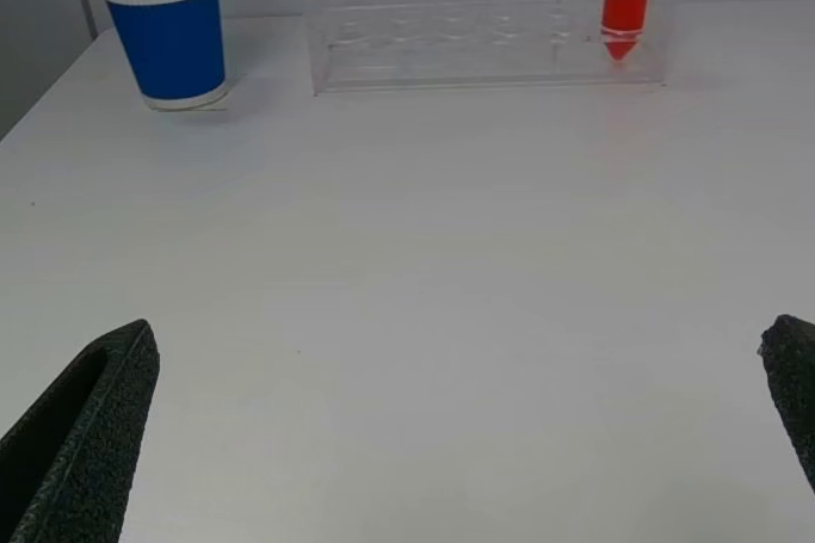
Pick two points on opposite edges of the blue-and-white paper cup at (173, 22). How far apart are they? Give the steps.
True span ≈ 6.6 cm
Edges: (115, 27), (220, 19)
Span in the image = √((220 − 115)² + (27 − 19)²) = 105 px
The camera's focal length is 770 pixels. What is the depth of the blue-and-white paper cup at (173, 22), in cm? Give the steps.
Distance = focal length × true span ÷ span in the image = 770 × 6.6 ÷ 105 = 48.4 cm
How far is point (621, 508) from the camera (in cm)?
25.4
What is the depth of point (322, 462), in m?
0.28
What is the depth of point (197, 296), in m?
0.35
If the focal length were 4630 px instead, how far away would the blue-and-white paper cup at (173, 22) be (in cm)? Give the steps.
Distance = focal length × true span ÷ span in the image = 4630 × 6.6 ÷ 105 = 291.0 cm
